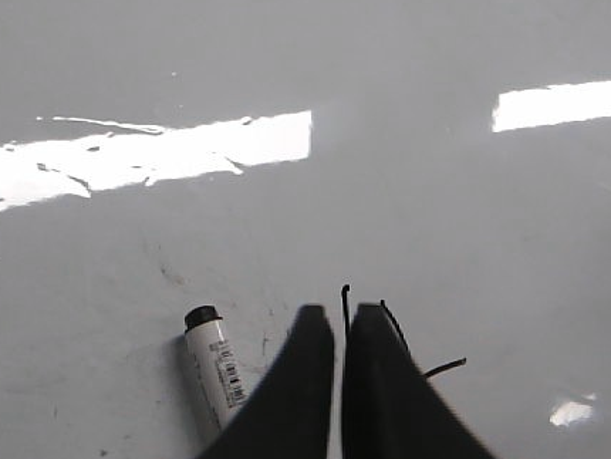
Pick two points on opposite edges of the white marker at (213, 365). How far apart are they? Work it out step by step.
Actual size ≈ 1.6 cm
Endpoints: (194, 372), (235, 359)
Size in pixels = √((235 - 194)² + (372 - 359)²) = 43 px
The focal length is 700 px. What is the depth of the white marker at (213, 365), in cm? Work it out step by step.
Depth = focal length × actual size / size in pixels = 700 × 1.6 / 43 = 26.0 cm
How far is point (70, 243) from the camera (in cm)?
28.9
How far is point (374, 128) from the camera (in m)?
0.39
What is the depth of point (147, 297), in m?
0.29
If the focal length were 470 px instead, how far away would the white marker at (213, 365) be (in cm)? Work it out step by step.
Depth = focal length × actual size / size in pixels = 470 × 1.6 / 43 = 17.5 cm
